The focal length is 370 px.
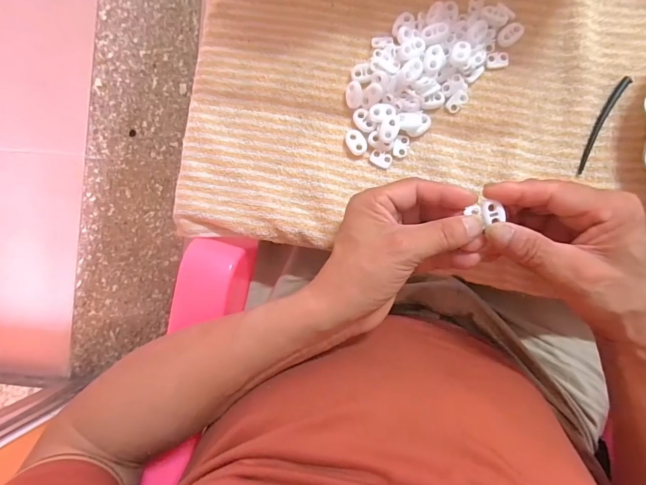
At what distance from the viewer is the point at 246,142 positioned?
0.324 meters

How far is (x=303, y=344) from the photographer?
0.259 m

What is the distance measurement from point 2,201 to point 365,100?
3.764 feet

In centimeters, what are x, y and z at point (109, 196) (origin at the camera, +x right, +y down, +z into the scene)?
(-49.3, -10.7, 84.9)

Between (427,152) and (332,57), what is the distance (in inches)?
4.64

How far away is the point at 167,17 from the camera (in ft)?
2.851

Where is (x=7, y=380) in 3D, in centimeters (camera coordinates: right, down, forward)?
(-68.2, 29.9, 79.4)

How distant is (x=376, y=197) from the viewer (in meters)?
0.265

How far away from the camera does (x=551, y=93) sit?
30.9 cm

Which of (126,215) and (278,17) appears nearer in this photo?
(278,17)

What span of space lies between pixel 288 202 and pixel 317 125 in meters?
0.071

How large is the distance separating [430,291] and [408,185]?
0.442 ft

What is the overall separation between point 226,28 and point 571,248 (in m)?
0.325

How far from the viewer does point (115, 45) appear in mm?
867

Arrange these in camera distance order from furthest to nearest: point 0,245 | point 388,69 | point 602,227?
1. point 0,245
2. point 388,69
3. point 602,227

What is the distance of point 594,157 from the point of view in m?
0.308

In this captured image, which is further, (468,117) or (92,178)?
(92,178)

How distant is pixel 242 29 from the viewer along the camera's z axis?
327 mm

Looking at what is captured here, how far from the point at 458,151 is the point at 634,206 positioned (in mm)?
129

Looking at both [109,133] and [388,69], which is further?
[109,133]

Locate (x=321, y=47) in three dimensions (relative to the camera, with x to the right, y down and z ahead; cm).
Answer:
(-0.1, -17.2, 32.5)

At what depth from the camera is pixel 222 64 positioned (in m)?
0.328

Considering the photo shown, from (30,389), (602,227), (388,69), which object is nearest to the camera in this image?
(602,227)
